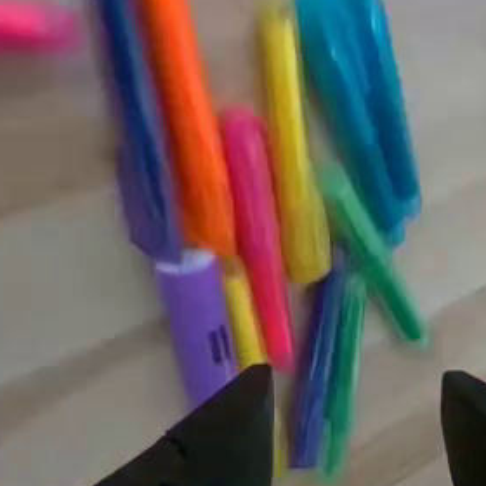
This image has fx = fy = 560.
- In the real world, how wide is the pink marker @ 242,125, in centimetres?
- 1.3 cm
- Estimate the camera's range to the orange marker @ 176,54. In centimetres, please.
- 14.4 cm
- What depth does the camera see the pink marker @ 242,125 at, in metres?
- 0.160 m
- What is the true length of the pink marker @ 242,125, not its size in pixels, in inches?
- 3.3 in
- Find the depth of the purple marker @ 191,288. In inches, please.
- 6.3 in
